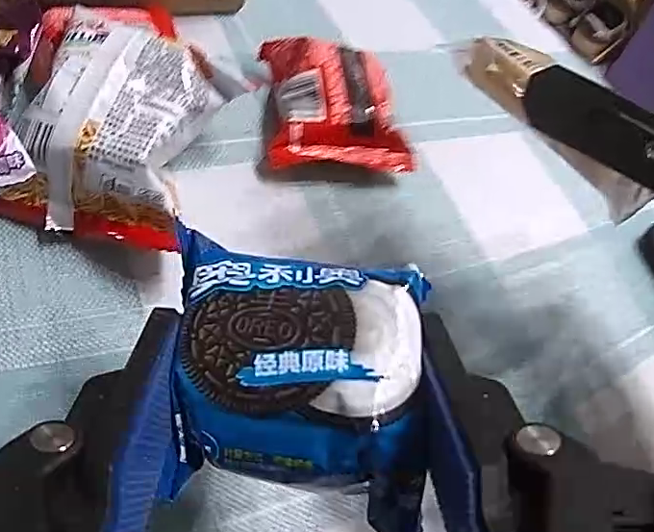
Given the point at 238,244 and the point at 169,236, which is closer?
the point at 169,236

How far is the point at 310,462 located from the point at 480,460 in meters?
0.034

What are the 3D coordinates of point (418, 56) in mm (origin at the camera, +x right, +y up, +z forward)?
(60, 134, 362)

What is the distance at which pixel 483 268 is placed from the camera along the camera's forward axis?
0.903 ft

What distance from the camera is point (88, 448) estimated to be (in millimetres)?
77

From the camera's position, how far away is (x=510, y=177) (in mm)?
322

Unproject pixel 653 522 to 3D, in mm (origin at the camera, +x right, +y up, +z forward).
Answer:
(45, -37, 68)

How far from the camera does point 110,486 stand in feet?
0.235

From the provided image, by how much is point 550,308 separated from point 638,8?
5.330 feet

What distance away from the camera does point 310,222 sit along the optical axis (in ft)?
0.846

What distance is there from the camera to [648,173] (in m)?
0.137

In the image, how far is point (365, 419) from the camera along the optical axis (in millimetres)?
97

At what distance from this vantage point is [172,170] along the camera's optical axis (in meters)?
0.248

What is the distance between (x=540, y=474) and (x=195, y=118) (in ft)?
0.601

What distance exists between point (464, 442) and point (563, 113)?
111 millimetres

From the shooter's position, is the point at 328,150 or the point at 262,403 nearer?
the point at 262,403

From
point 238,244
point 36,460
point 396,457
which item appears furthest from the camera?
point 238,244

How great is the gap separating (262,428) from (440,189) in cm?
21.8

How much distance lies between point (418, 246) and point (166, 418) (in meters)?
0.187

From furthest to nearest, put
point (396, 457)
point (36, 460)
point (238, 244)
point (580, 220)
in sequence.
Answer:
point (580, 220) > point (238, 244) > point (396, 457) > point (36, 460)

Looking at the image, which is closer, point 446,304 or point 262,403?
point 262,403

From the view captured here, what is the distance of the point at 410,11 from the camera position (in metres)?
0.394

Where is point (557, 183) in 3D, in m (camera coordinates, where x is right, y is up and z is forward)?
(0.138, 0.046, 0.333)
